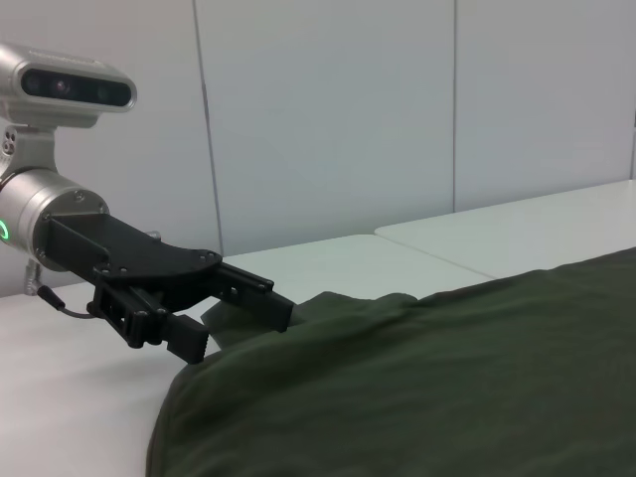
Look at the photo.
Prompt: Length of the straight line joining the spot at (398, 315) and the shirt at (427, 389)?
Response: approx. 11.7 centimeters

